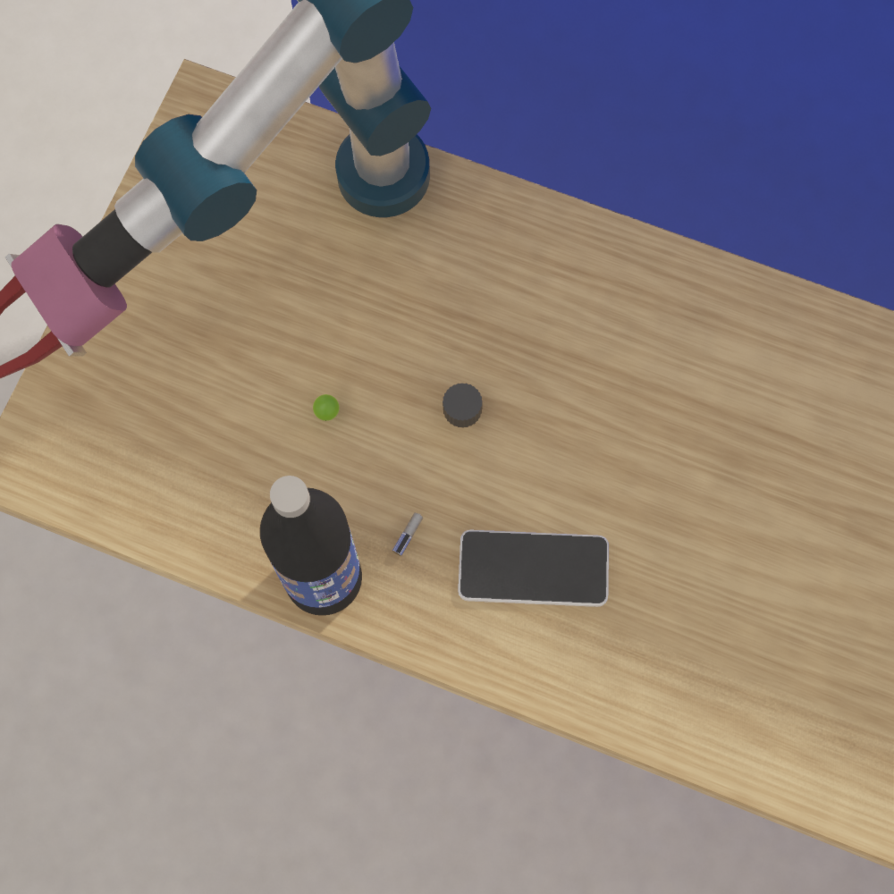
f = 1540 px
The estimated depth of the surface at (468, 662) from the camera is 4.8 ft.
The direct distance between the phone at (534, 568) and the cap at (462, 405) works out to 0.6 ft.
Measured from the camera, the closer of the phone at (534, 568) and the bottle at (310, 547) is the bottle.
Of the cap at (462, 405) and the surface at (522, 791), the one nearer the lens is the cap at (462, 405).
